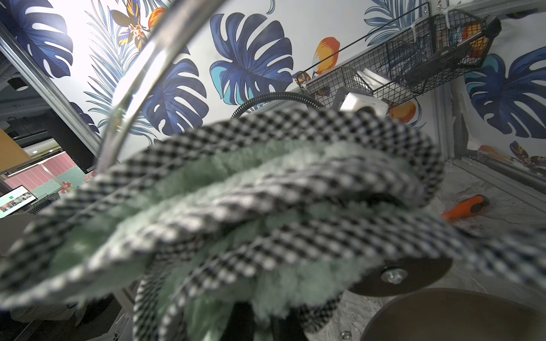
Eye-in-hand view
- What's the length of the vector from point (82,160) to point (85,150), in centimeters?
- 5 cm
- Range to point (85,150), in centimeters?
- 65 cm
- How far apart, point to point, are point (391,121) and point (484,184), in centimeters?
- 71 cm
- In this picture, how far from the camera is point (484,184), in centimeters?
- 51 cm
